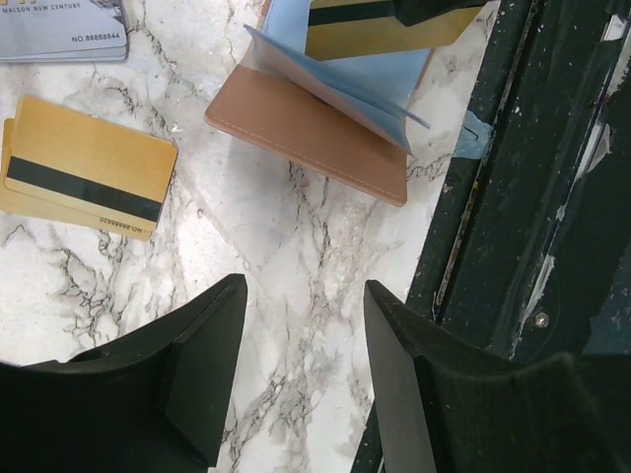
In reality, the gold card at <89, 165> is 5 centimeters wide.
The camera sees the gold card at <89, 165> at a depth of 22 centimeters.
